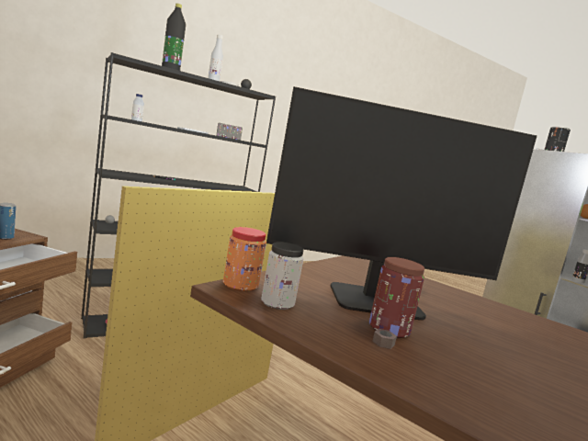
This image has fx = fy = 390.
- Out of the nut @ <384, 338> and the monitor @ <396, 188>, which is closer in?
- the nut
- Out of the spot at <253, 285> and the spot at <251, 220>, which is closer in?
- the spot at <253, 285>
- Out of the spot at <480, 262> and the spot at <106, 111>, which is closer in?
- the spot at <480, 262>
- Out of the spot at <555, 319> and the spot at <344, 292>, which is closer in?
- the spot at <344, 292>
